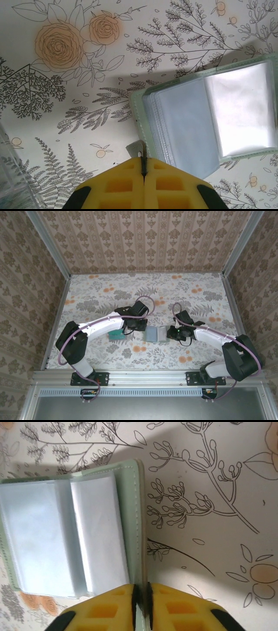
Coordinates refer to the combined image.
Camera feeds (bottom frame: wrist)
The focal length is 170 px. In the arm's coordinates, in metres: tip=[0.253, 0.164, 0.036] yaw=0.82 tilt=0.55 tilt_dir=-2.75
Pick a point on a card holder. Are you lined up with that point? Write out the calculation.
Card holder: at (130, 500)
Going straight down, the gripper lands at: (159, 571)
Offset right in the picture: about -0.013 m
Offset up in the picture: about 0.048 m
Picture right, in the arm's axes = (cos(yaw), sin(yaw)) = (cos(0.82), sin(0.82)) = (0.682, 0.731)
Picture up, in the arm's axes = (-sin(yaw), cos(yaw)) = (-0.731, 0.682)
Move = offset right * picture right + offset up * picture up = -0.013 * (0.682, 0.731) + 0.048 * (-0.731, 0.682) = (-0.044, 0.023) m
New position = tip + move = (0.253, 0.164) + (-0.044, 0.023) = (0.209, 0.187) m
Distance to move = sqrt((-0.044)^2 + 0.023^2) = 0.050 m
Lined up (within 0.02 m)? 0.050 >= 0.02, so no
